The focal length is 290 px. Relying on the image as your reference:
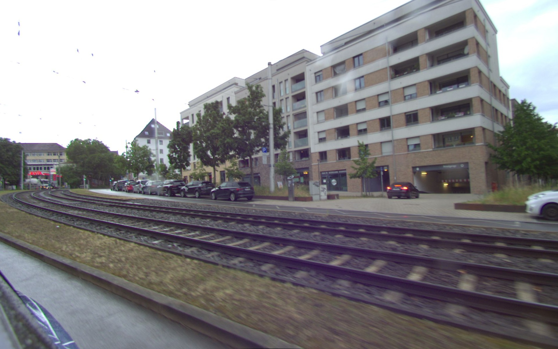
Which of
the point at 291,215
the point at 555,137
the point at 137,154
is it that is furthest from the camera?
the point at 137,154

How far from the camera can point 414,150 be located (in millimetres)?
32709

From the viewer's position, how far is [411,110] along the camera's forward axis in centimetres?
3264

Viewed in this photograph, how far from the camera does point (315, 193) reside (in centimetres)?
2093

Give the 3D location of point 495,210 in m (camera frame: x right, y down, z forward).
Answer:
(9.96, 1.60, 13.08)

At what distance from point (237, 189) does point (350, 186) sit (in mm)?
21759

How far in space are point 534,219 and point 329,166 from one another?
30.6 metres

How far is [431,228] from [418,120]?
104 ft

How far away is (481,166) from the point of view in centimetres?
2791

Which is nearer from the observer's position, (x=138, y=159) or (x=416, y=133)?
(x=416, y=133)

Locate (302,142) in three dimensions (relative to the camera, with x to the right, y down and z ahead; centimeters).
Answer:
(437, -477, 4509)

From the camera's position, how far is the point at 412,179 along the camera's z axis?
32.7 metres

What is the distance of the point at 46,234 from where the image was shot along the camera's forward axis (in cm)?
742

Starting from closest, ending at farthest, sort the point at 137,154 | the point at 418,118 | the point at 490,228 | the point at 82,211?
the point at 490,228
the point at 82,211
the point at 418,118
the point at 137,154

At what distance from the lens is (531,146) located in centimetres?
2628

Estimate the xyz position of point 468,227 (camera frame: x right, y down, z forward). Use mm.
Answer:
(5567, 1508, 8319)

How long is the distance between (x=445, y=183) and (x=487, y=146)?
11.8 metres

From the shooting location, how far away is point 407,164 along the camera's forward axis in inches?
1301

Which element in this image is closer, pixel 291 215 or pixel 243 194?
pixel 291 215

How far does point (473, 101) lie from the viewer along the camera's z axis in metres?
30.1

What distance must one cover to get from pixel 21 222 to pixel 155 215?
419 centimetres

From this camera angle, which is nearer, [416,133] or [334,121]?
[416,133]

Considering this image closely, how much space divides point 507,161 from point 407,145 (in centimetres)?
914
